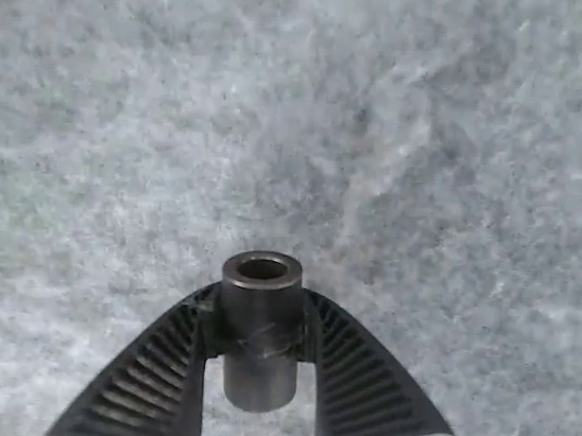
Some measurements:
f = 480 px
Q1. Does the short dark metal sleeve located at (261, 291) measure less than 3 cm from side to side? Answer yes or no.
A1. Yes.

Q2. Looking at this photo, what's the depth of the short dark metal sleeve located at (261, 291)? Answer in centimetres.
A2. The depth is 10.7 cm.

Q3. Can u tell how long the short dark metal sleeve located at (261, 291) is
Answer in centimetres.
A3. It measures roughly 3.9 cm.

